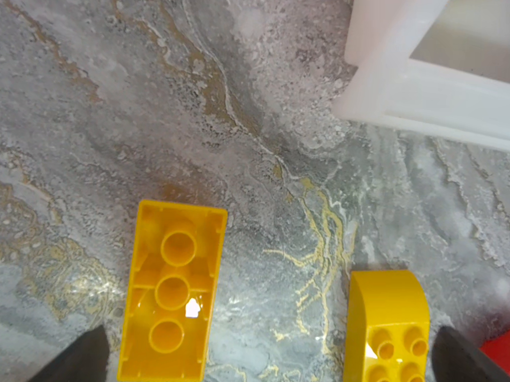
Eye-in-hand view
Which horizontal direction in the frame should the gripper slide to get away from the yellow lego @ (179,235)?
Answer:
right
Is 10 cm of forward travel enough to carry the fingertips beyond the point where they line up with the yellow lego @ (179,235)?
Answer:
yes
